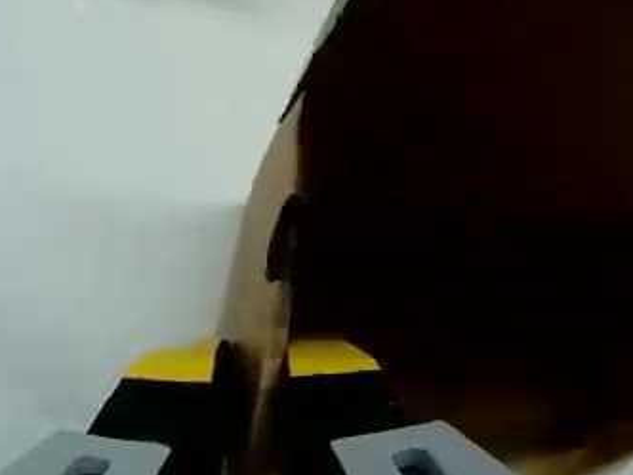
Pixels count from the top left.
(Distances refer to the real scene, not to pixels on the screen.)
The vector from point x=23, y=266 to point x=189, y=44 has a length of 8 in.
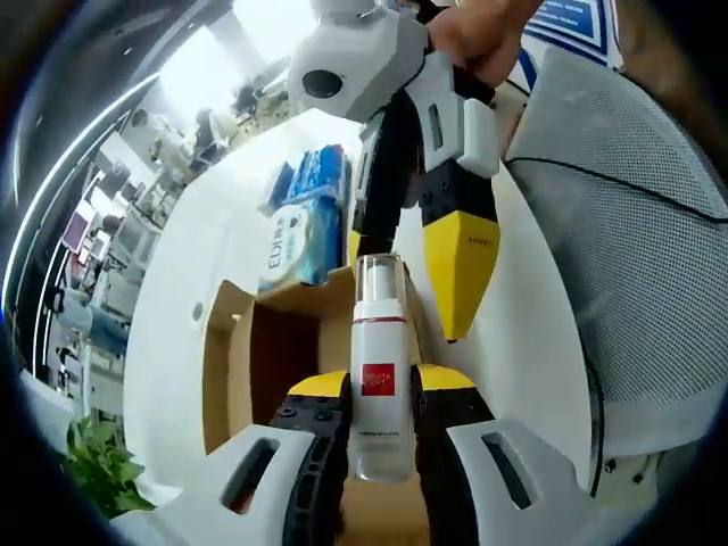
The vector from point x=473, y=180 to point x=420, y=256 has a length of 8 in.
